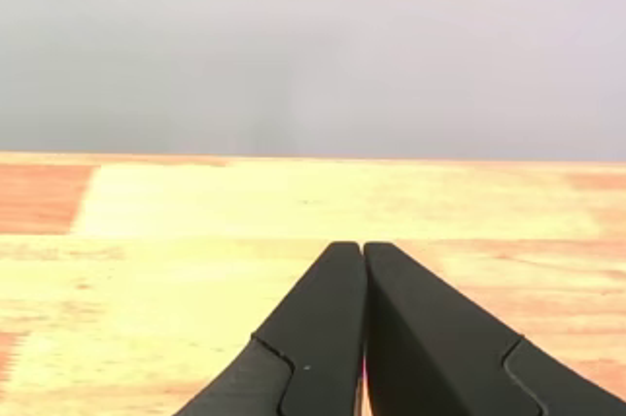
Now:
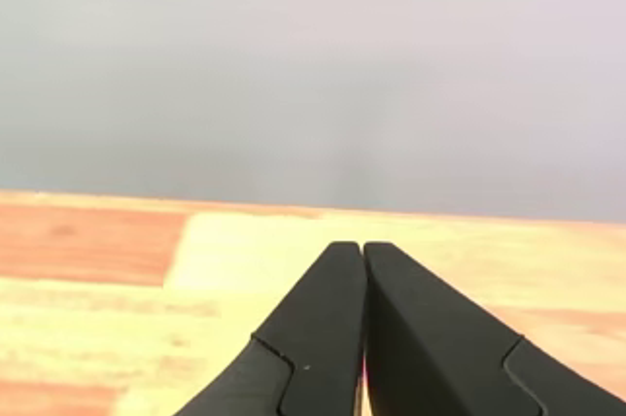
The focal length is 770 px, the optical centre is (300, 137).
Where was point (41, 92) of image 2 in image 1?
out of view
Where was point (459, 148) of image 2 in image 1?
[375, 117]
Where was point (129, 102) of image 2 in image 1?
[36, 78]
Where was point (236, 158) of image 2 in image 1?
[150, 134]
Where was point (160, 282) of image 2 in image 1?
[64, 231]
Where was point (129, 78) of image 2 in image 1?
[36, 54]
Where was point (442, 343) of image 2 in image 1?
on the gripper
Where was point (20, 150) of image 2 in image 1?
out of view
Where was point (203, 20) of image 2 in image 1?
out of view
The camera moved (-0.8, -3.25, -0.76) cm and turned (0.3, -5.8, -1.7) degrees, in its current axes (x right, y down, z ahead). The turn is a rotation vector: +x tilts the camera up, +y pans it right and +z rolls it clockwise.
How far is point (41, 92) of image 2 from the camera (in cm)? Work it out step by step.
In image 1: out of view, so can't triangulate
Depth by eye ≈ 106.9 cm
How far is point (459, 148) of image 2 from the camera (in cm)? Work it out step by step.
In image 1: (375, 117)
Lens distortion: small
Without the rotation = (375, 117) rotated by (-0.3, 5.8, 1.7) degrees = (455, 124)
Parallax in y = 124 - 148 = -24 px
Pixels from centre = 124 - 137 = -13 px
Depth = (focal length · move down - pixels from centre · move ahead) / parallax = (770 · (-3.25) - (-13) · (-0.76)) / (-24) = (-2502.5 - 9.88) / (-24) = -2512.38 / (-24) = 104.7 cm
